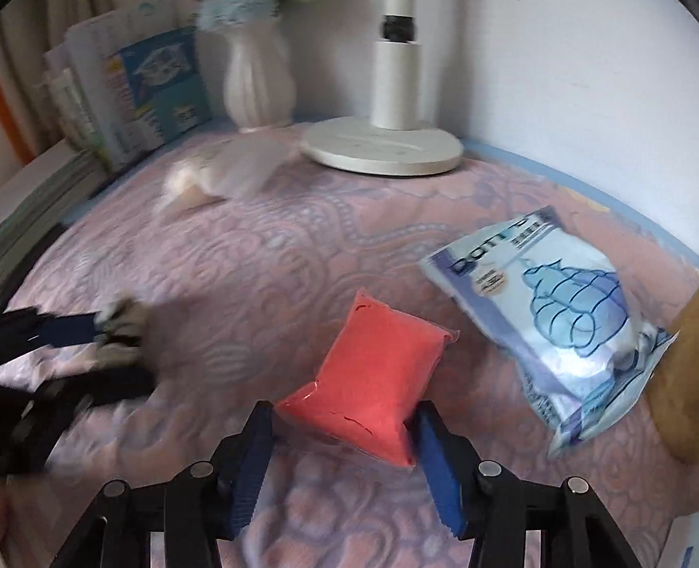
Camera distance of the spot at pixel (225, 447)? 8.2 cm
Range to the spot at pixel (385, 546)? 8.4 cm
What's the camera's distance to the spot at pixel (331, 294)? 16.8 cm
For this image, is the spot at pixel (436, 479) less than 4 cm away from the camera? nope
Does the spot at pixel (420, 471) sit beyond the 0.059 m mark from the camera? yep
